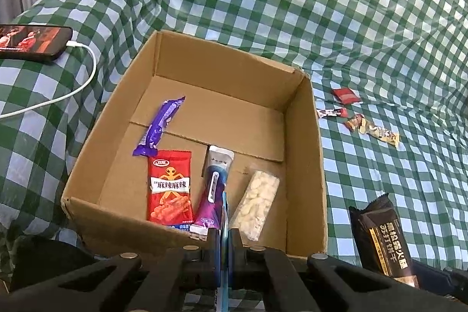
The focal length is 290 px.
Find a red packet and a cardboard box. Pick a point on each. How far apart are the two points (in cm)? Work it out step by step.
Red packet: pixel (169, 207), depth: about 36.5 cm
Cardboard box: pixel (246, 103), depth: about 53.5 cm
Gap in the image plane: about 20.6 cm
Depth gap = 53.5 - 36.5 = 17.0 cm
Distance = sqrt(gap in the image plane^2 + depth gap^2) = sqrt(20.6^2 + 17.0^2) = 26.7 cm
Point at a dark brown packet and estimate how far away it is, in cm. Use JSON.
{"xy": [382, 247], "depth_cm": 17.1}
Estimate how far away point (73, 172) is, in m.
0.26
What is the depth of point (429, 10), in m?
0.61
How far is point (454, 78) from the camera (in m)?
0.74
